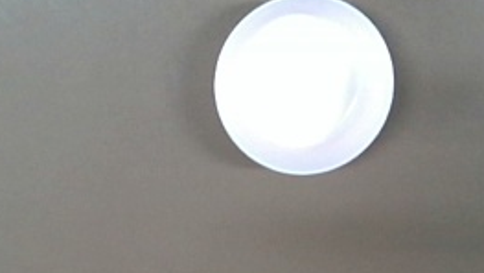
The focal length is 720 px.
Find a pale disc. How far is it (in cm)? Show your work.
Pixel: (306, 83)
Opposite edges: (239, 149), (369, 18)
Span in the image = √((369 - 239)² + (149 - 18)²) = 185 px
Physical span ≈ 12.8 cm
Depth = focal length × physical span / span in the image = 720 × 12.8 / 185 = 49.8 cm
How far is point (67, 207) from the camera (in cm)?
54.7
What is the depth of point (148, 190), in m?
0.545
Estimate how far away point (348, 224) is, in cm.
55.2
